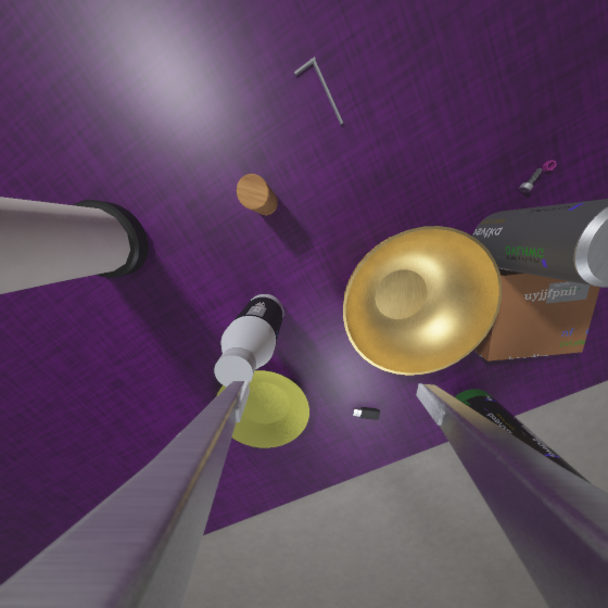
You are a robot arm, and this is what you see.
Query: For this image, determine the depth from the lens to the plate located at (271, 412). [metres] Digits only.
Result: 0.357
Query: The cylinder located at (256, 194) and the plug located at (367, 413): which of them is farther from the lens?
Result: plug
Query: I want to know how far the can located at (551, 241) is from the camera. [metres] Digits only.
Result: 0.186
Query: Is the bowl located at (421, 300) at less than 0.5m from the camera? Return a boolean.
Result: true
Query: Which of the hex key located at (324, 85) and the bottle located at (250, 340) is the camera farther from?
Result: hex key
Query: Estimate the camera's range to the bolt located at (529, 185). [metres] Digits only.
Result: 0.252
